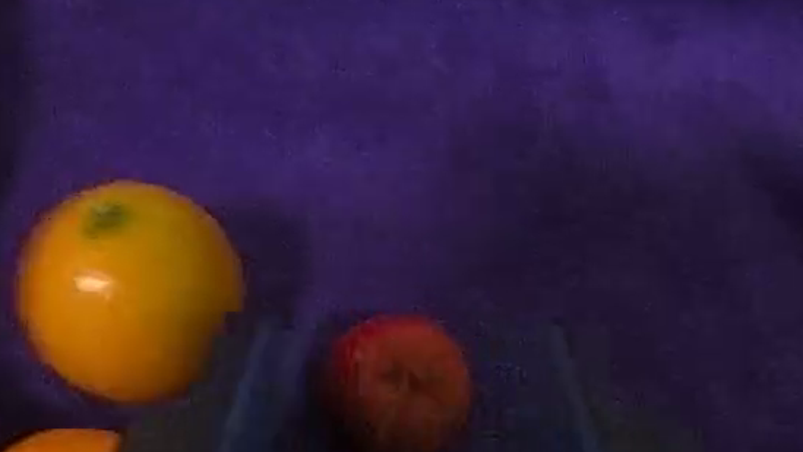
Q1. Moving leftward in the image from the small red fruit seen at (395, 388), is the gripper heading toward or away from the orange seen at (129, 288)?
A1. toward

Q2. From the camera's view, which side of the orange seen at (129, 288) faces away from the small red fruit seen at (395, 388), left or right, so a sideways reach there won't hit the small red fruit seen at (395, 388)?
A2. left

